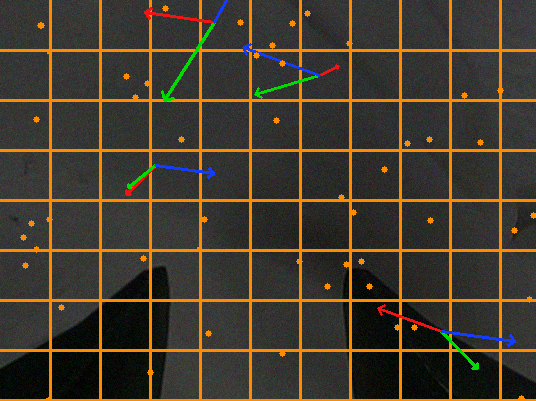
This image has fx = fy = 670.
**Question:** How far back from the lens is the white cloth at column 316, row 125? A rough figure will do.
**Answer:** around 15 cm

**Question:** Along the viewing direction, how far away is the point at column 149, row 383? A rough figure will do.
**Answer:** around 12 cm

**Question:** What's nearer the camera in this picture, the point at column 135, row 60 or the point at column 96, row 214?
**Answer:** the point at column 135, row 60

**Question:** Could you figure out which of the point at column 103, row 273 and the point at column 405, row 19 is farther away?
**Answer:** the point at column 103, row 273

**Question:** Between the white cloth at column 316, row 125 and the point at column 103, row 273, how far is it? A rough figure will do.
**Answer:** around 8 cm

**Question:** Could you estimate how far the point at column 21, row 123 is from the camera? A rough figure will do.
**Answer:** around 17 cm

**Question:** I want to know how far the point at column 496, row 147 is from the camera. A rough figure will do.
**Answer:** around 15 cm

